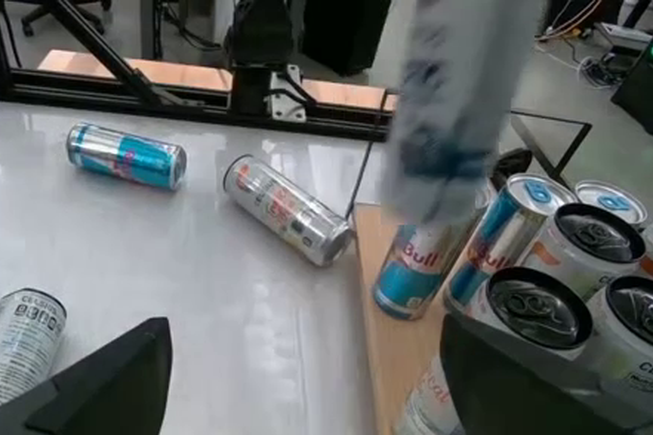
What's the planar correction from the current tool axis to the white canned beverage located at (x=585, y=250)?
Right: 0.185 m and down: 0.036 m
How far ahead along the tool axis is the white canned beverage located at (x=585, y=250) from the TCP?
Approximately 0.173 m
